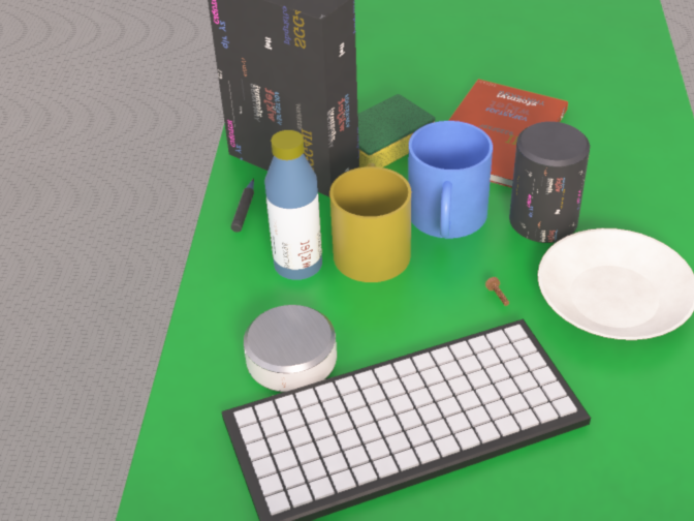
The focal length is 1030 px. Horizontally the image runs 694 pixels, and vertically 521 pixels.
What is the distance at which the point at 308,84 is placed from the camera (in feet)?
3.496

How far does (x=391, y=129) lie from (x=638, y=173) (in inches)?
11.31

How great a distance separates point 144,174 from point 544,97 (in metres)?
1.569

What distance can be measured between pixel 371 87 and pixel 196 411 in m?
0.541

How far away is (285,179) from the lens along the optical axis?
980 millimetres

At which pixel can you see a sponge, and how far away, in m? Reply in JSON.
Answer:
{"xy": [388, 129], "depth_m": 1.190}

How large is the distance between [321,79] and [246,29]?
0.321 ft

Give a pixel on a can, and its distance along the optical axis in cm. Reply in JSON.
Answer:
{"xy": [548, 181], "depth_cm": 102.8}

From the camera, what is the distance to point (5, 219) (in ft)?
8.288

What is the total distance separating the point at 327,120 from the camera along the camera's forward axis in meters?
1.082

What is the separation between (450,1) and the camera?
4.804 feet

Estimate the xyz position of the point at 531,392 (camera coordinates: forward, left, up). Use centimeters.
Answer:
(92.1, -16.5, -11.8)

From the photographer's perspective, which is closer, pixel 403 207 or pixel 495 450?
pixel 495 450

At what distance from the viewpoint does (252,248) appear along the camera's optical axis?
3.602ft

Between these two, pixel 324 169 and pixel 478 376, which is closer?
pixel 478 376

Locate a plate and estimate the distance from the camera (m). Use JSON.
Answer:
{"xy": [618, 283], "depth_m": 1.036}

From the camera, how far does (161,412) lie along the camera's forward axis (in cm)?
94.1

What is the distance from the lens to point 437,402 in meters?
0.921

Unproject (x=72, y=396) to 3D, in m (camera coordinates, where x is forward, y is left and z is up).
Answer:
(2.117, 0.554, -0.275)

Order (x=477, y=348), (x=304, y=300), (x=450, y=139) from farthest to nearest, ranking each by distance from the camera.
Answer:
(x=450, y=139) > (x=304, y=300) > (x=477, y=348)

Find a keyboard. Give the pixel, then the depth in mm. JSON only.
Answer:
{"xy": [400, 423], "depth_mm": 905}
